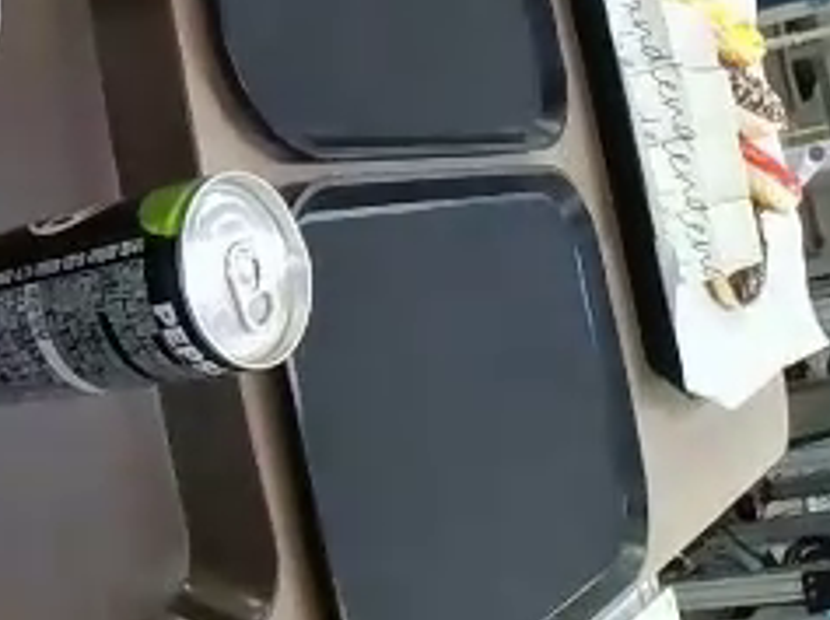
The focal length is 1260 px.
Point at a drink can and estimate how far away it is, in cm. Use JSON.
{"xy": [176, 285], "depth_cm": 29.9}
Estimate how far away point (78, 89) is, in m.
0.431
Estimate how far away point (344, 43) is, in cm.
59.2
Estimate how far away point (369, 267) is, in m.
0.584
